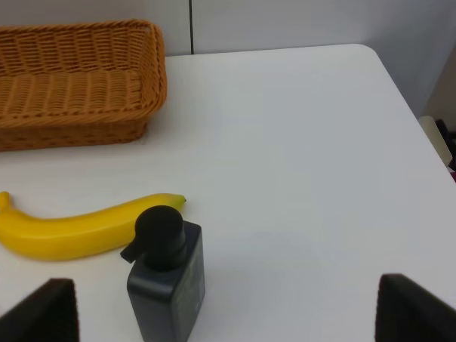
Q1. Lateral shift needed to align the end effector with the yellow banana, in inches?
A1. left by 4.2 inches

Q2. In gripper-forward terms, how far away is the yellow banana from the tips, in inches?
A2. 11.0 inches

